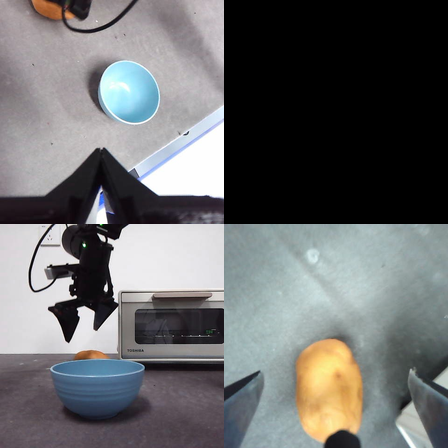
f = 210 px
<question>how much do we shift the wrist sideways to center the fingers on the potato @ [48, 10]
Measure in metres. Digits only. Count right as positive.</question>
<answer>-0.096</answer>
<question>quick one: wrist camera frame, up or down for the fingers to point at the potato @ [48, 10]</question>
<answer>up</answer>
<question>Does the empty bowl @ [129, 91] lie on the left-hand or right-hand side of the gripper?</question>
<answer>right</answer>
